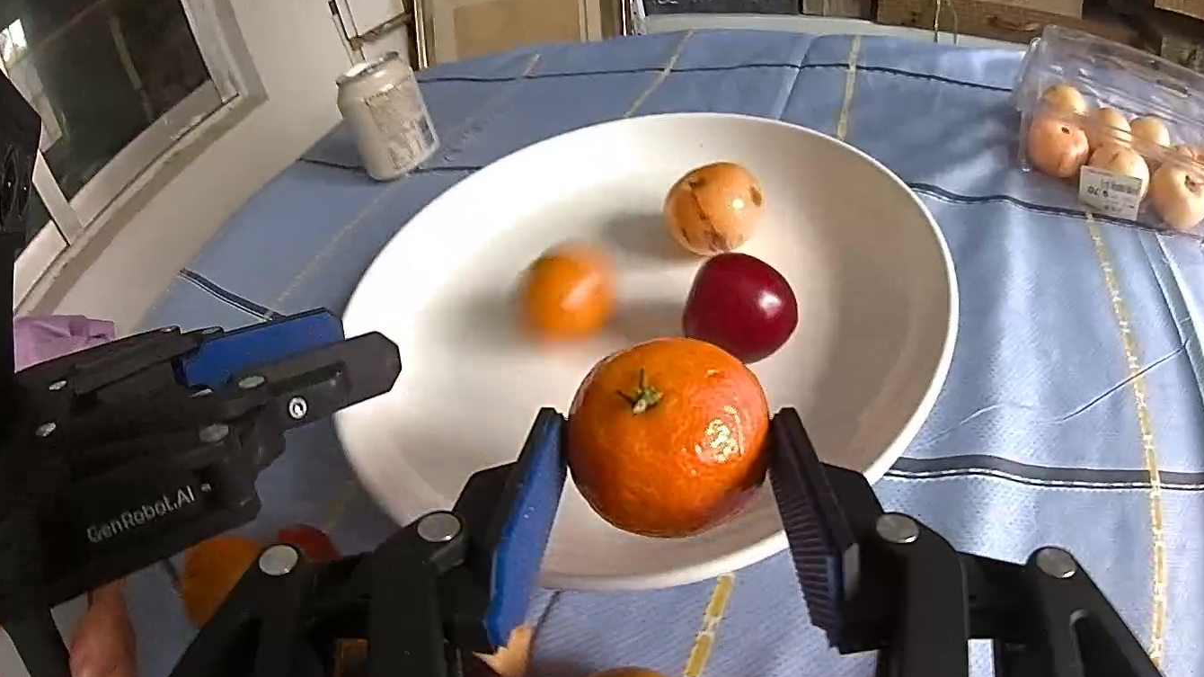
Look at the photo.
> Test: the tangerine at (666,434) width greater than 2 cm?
yep
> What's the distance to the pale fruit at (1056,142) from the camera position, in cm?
25.9 cm
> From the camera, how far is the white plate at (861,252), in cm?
23.0 cm
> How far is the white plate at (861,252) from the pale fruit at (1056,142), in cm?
16.5 cm
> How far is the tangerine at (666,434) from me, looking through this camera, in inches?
4.0 in
